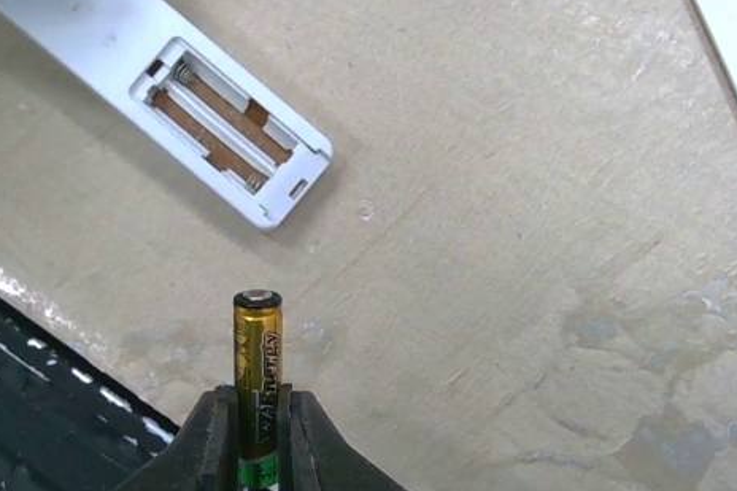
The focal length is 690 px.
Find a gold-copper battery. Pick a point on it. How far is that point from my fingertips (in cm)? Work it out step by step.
Where the fingertips would meet: at (261, 397), depth: about 14.8 cm
Gold-copper battery: at (259, 301), depth: about 13.9 cm
Ahead = object depth - fingertip depth = 13.9 - 14.8 = -0.9 cm
Right of the fingertips: about 0.0 cm
Down from the fingertips: about -2.1 cm
Distance = sqrt(ahead^2 + right^2 + down^2) = sqrt((-0.9)^2 + 0.0^2 + (-2.1)^2) = 2.3 cm
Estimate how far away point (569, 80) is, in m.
0.217
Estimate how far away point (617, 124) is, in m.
0.215
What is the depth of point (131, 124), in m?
0.241
